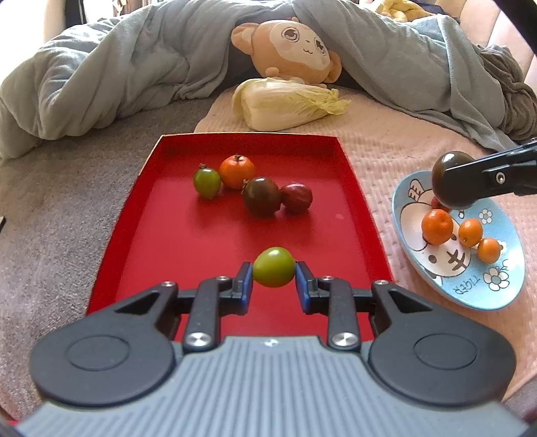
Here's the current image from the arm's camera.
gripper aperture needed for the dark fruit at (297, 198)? 1.2 in.
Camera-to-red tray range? 9.3 in.
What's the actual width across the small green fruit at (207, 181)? 1.3 in.
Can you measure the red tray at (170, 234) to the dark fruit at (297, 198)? 5.2 in.
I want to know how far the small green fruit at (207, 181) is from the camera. 10.2 in.
